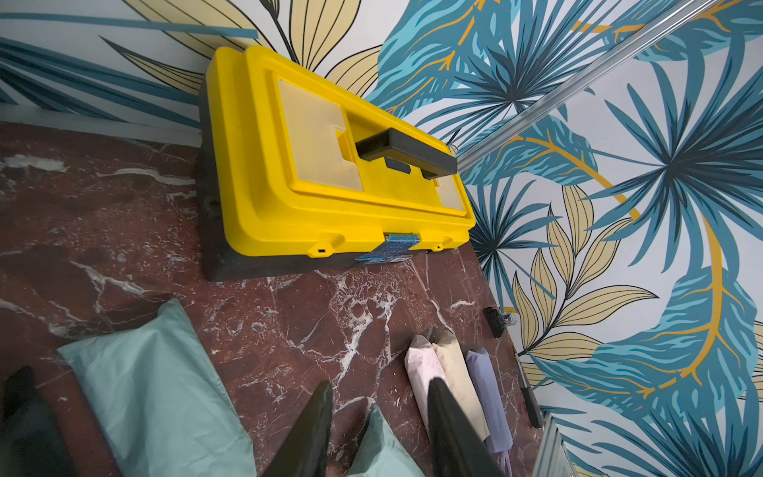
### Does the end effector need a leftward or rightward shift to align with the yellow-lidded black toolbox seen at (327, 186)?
Left.

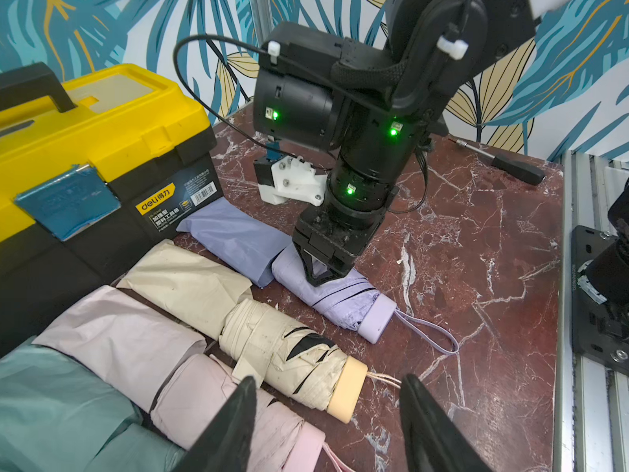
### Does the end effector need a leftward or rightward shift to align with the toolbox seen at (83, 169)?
Left.

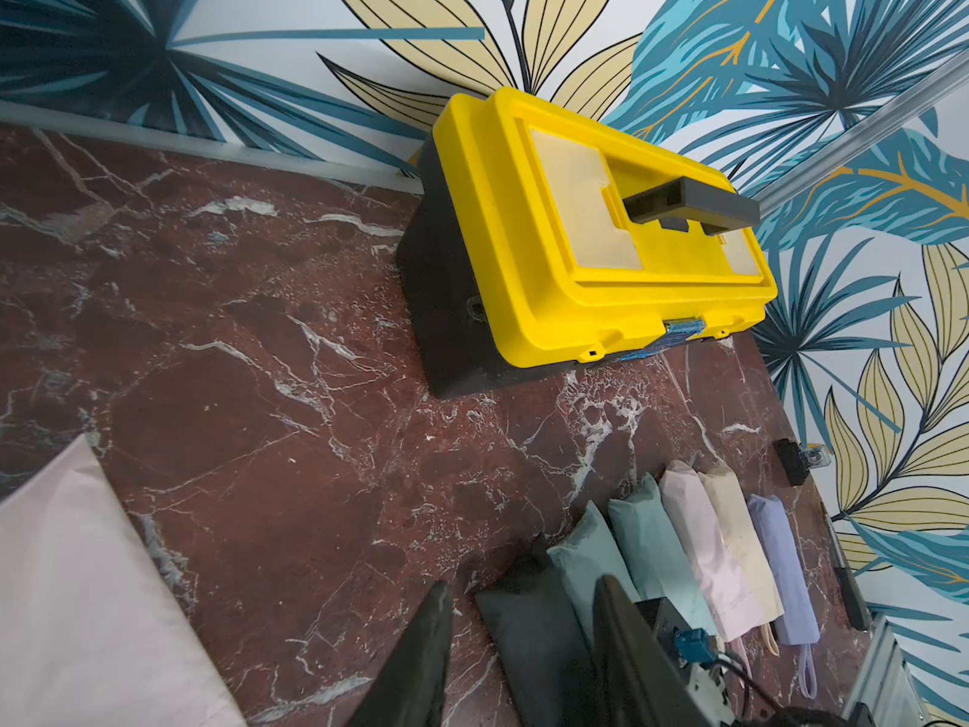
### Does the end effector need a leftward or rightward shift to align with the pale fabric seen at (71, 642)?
Left.

